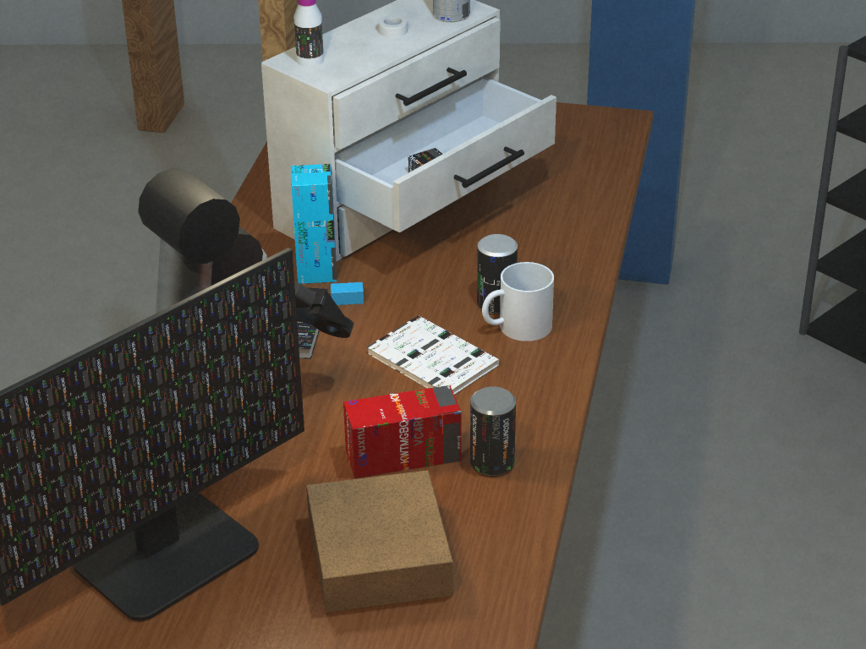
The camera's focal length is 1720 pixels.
Say whether the surface at [56, 411] is located less than 20 ft from the camera that shot this. Write 1 for yes and 0 for no.
1

Camera-to-can near [492, 431] range in feet? Number only.
8.1

How far are the book near [432, 355] and the block near [348, 293] from each other in feet? Number only.
0.7

Please compare the surface at [40, 545] and the book near [432, 355] and say which is nearer to the camera.
surface at [40, 545]

the block near [348, 293] or the surface at [205, 531] nearer to camera
surface at [205, 531]

Depth to the mug near [523, 302], please. (in feet) Number only.
9.1

For the surface at [153, 307] and the surface at [334, 93], whose distance to the camera is larger?
surface at [153, 307]

